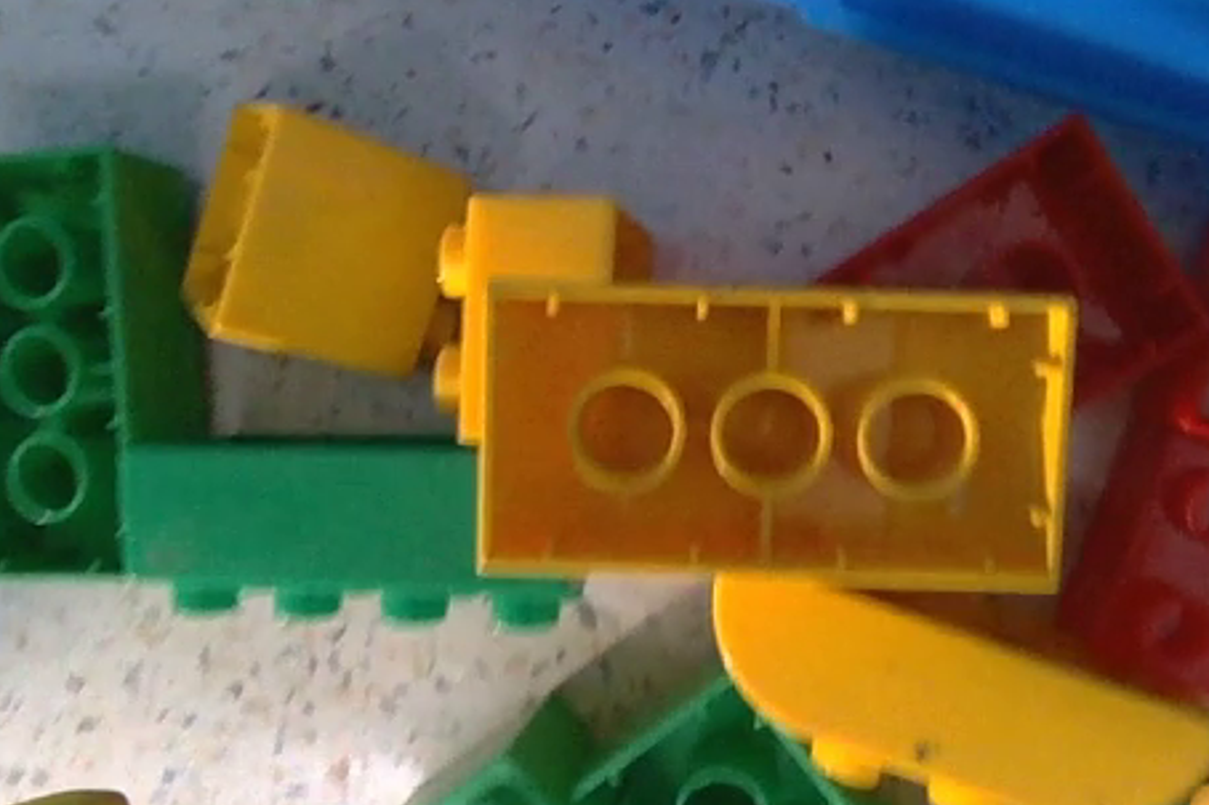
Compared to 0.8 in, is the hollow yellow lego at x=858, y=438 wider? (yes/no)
Yes.
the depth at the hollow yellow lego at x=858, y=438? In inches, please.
4.5 in.
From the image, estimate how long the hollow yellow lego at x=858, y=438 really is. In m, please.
0.063 m.
